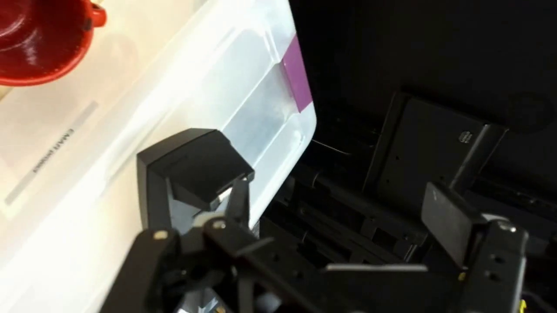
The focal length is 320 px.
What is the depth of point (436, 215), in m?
0.148
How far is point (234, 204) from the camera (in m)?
0.130
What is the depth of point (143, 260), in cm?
9.3
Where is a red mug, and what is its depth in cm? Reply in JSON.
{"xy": [47, 26], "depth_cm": 25.8}
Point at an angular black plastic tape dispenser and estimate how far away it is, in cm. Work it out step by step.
Pixel: (192, 165)
Opposite edges: (139, 193), (239, 155)
Size in the image = sqrt((239 - 139)**2 + (193 - 155)**2) = 107 px
Actual size ~ 7.3 cm
Depth = focal length * actual size / size in the image = 320 * 7.3 / 107 = 21.8 cm
